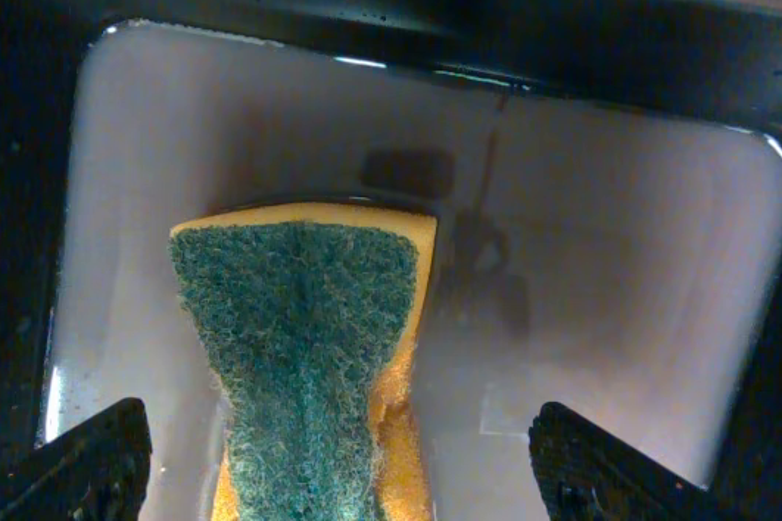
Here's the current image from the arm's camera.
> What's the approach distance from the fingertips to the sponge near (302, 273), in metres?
0.012 m.
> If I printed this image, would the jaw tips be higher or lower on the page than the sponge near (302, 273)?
Lower.
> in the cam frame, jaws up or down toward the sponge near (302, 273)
Up.
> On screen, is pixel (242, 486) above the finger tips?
No.
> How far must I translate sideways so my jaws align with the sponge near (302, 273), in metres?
Left: 0.007 m.
